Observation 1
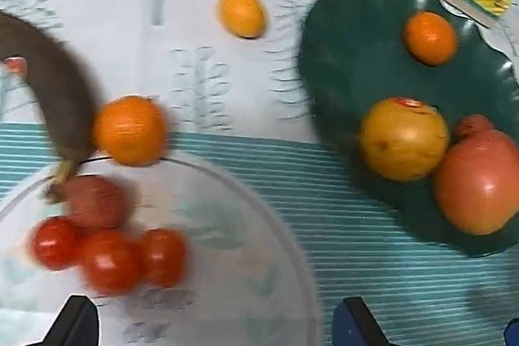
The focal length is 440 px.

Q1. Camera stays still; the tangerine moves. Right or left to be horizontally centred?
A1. right

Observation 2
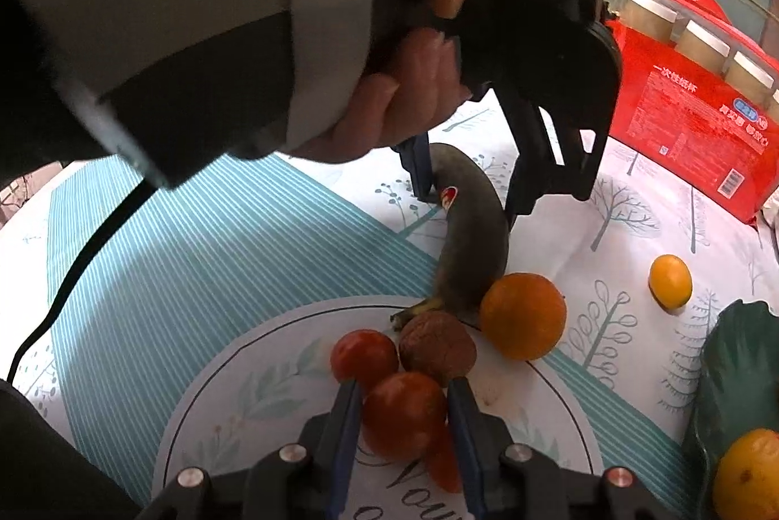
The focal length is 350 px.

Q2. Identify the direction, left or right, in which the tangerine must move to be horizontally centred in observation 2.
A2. left

